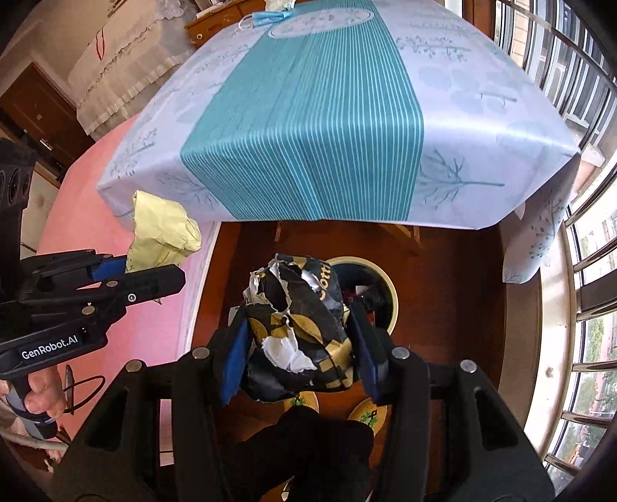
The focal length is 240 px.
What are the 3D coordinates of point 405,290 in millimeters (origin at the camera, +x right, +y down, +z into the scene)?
(338, 155, 716)

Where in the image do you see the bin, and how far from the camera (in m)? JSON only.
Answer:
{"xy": [389, 285], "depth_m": 0.507}

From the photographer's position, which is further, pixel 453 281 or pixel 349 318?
pixel 453 281

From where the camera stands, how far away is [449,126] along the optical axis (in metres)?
0.14

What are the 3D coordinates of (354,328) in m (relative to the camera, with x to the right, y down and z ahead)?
(0.022, 0.036, 0.095)

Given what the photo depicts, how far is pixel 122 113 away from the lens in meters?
1.23

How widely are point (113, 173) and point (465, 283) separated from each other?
3.193 feet

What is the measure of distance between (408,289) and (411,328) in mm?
129

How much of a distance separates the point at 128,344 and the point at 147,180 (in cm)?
39.0

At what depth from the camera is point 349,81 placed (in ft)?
0.63

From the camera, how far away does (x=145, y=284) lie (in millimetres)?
122

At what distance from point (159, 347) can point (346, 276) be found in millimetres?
512

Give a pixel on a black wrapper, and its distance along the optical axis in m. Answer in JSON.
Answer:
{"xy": [300, 328], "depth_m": 0.094}

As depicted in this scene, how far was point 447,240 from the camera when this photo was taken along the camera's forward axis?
0.72m

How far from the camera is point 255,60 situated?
279mm

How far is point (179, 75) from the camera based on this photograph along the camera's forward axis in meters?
0.39

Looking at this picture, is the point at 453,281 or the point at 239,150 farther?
the point at 453,281

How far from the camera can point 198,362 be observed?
0.228 feet

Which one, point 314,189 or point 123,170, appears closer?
point 314,189
